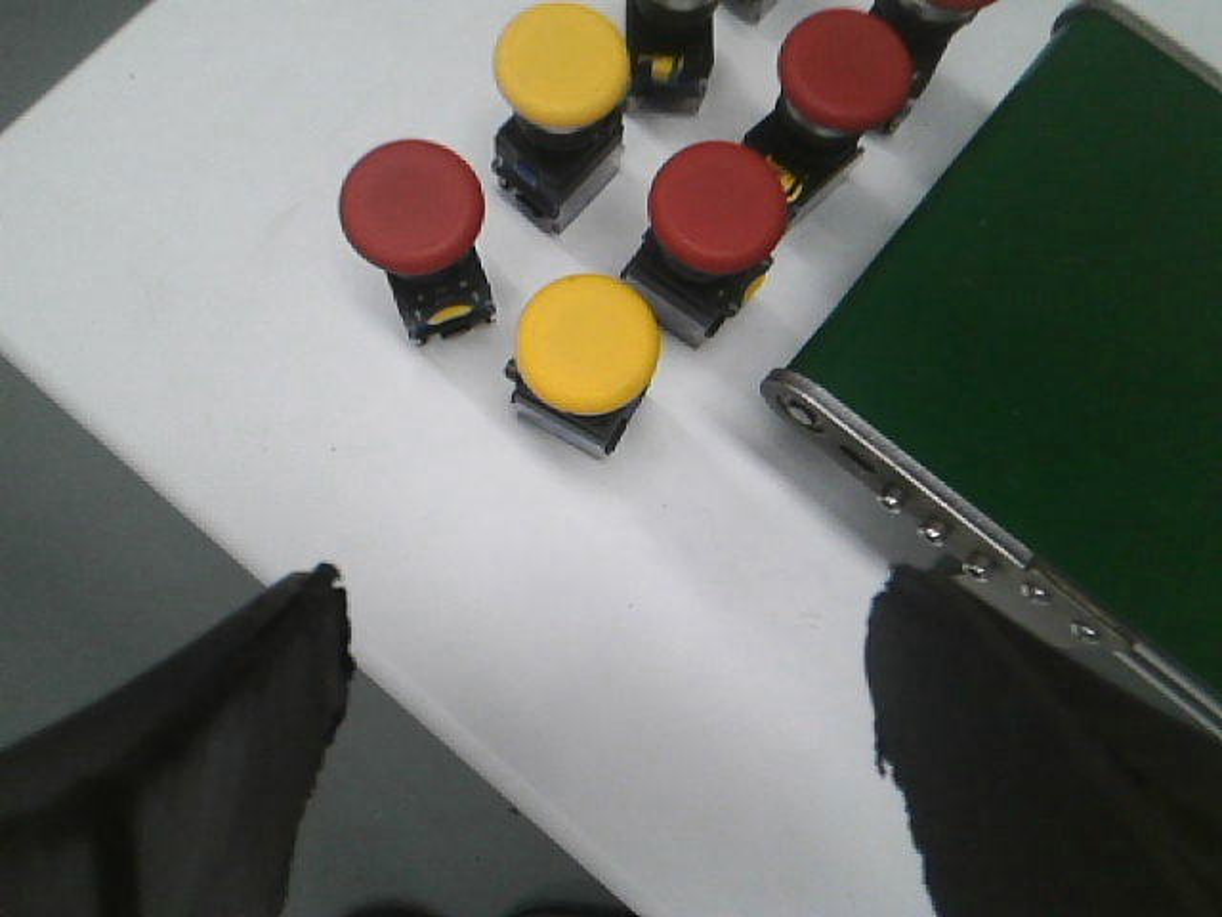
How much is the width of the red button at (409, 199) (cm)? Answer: It measures about 3.7 centimeters.
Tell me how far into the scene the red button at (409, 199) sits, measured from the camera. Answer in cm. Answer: It's 24.7 centimeters away.
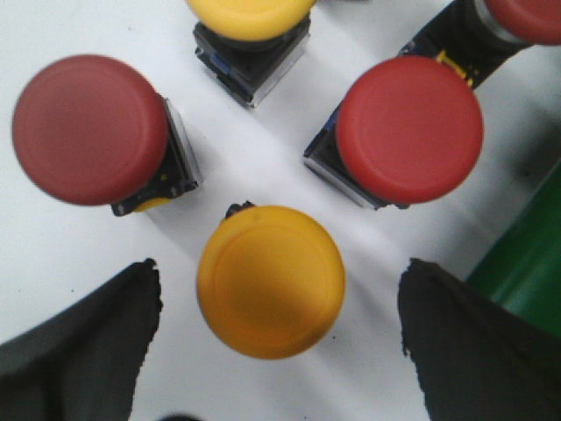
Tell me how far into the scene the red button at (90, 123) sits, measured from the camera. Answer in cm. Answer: It's 10.8 centimeters away.
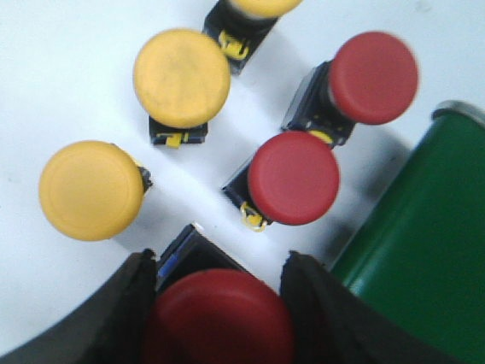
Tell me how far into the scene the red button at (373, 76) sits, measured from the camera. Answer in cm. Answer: It's 17.4 centimeters away.
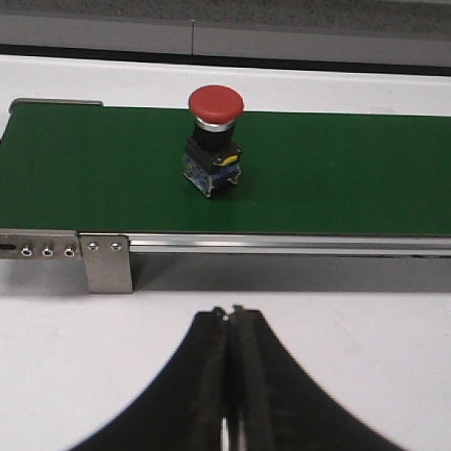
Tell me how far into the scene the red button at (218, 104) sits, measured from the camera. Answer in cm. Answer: It's 34.7 centimeters away.
